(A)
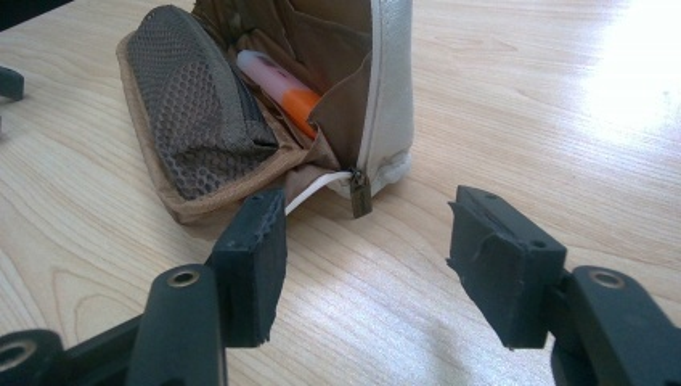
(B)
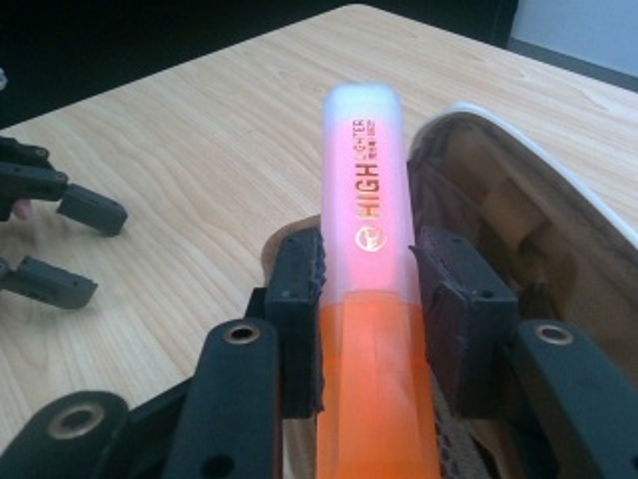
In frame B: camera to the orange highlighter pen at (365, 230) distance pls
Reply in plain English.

It's 4 in away.

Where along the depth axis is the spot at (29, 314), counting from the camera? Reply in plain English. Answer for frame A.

About 6 in.

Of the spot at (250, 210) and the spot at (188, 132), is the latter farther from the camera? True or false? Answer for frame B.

True.

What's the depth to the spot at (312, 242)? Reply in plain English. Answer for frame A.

7 in.

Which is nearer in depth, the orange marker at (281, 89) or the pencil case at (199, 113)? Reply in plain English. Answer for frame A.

The closer one is the pencil case.

